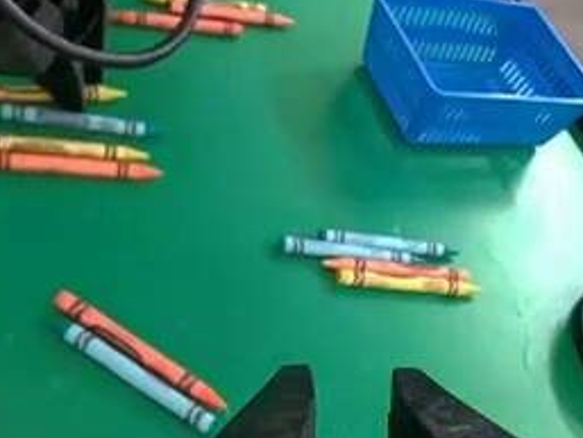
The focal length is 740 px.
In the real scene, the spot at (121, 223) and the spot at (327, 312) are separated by 118 millimeters, point to point.
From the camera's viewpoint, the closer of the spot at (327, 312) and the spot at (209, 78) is the spot at (327, 312).
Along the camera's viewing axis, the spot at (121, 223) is 386 millimeters out.
